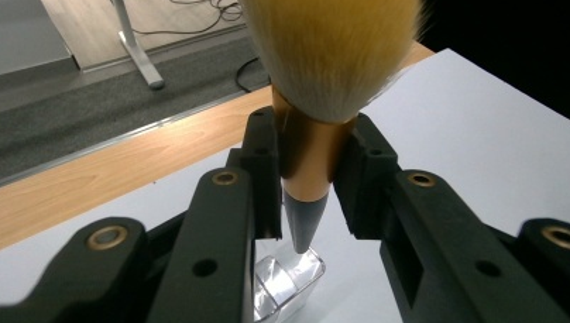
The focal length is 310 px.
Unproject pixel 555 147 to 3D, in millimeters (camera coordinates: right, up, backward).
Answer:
(406, 21, -450)

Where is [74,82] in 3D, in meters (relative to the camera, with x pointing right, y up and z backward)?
(-0.966, 0.362, -1.407)

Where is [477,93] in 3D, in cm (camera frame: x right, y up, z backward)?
(32.8, 11.5, -51.4)

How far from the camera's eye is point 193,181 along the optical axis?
35.9 cm

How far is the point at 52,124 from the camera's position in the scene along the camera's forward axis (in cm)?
124.0

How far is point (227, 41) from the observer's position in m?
1.743

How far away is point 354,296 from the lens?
29.2cm

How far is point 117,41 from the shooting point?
1.630 metres

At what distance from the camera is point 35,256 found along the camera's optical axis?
0.948 feet

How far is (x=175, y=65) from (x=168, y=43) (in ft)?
0.713

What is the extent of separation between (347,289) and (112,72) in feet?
5.182

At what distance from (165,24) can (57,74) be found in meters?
0.635

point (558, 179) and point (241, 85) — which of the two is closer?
point (558, 179)

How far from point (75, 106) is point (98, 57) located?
36.1 centimetres

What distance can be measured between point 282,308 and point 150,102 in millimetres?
1361

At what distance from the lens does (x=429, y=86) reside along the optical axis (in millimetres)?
514

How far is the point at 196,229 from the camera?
0.062 meters

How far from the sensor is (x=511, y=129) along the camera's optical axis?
46.6 centimetres

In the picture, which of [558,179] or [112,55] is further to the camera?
[112,55]

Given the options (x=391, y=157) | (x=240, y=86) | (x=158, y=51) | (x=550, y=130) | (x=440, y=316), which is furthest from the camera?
(x=158, y=51)

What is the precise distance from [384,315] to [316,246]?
89mm

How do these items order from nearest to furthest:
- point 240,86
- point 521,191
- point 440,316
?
point 440,316, point 521,191, point 240,86
